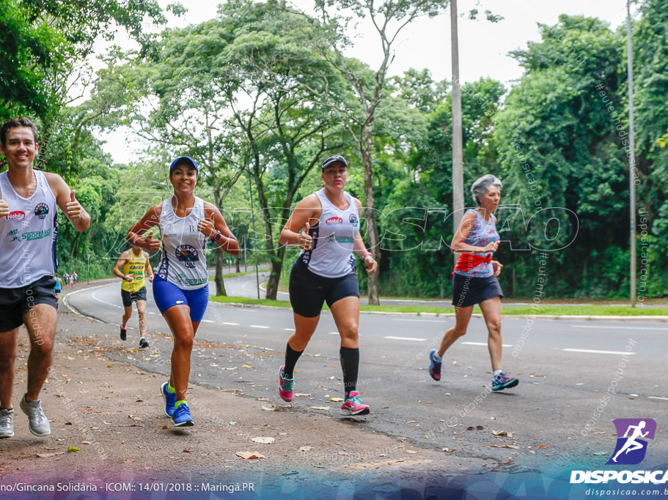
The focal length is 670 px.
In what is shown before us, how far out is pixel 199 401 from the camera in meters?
5.75

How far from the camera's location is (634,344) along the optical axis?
9972 millimetres

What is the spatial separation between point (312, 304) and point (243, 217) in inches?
41.3

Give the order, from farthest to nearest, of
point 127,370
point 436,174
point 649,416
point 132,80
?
point 436,174 > point 132,80 > point 127,370 > point 649,416

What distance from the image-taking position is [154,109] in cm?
748

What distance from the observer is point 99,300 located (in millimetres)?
30686

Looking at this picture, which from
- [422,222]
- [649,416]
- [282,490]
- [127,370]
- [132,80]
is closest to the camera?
[282,490]

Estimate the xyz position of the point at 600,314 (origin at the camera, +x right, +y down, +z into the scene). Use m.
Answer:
(6.18, 1.50, 15.64)

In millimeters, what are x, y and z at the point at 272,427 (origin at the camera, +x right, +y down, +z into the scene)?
(-441, 1277, 4833)

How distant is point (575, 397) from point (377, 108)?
449cm

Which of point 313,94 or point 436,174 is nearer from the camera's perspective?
point 313,94

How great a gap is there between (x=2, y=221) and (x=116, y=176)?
16.8 ft

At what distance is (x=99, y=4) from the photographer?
1155 centimetres

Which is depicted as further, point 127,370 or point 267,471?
point 127,370

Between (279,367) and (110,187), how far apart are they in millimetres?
4428

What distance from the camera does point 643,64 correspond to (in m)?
20.3

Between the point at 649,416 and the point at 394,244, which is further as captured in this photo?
the point at 394,244

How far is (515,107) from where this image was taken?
573 inches

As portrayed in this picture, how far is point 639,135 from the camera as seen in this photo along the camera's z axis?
68.6 feet

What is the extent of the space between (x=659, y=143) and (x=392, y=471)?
1907 centimetres

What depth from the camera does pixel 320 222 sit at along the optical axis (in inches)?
206

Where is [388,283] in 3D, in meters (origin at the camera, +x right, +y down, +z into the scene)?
(1.32, 0.82, 16.37)

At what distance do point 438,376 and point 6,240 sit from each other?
176 inches
